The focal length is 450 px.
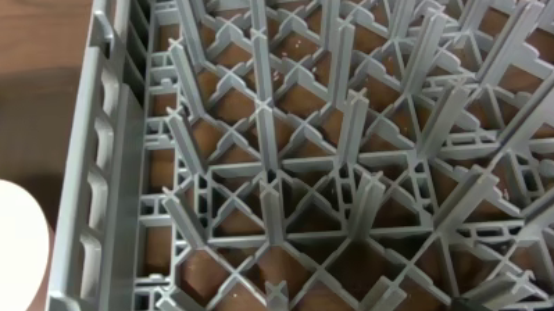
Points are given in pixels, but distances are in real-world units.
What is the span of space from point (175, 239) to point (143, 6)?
0.716 ft

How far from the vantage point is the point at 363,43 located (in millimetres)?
388

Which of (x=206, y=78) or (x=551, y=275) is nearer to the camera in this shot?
(x=551, y=275)

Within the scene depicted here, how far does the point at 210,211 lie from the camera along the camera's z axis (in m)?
0.314

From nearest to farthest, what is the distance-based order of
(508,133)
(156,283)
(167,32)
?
(156,283)
(508,133)
(167,32)

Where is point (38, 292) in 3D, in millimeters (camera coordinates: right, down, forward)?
(-155, 89, 271)

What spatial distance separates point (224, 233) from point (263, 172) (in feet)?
0.169

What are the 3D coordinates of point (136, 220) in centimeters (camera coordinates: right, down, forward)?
(-10.1, 4.6, 31.1)

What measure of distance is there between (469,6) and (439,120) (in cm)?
13.0

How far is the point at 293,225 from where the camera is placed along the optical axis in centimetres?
31.4

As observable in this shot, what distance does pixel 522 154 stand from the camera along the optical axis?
330 mm

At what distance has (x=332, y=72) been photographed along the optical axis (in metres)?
0.332

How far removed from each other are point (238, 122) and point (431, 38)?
0.140 metres

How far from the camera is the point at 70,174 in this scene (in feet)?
0.776

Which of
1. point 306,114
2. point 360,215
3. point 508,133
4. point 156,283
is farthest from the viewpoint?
point 306,114

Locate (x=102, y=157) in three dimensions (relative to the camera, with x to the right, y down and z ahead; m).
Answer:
(-0.113, 0.001, 0.278)

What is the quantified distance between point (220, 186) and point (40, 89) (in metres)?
0.205

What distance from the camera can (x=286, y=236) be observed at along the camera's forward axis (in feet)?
1.003

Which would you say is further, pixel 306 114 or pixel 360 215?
pixel 306 114

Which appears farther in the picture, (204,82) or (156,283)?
(204,82)

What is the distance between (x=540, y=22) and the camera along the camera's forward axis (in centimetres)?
38.5

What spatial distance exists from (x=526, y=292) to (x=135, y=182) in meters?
0.243

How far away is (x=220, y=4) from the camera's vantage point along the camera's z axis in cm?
41.3
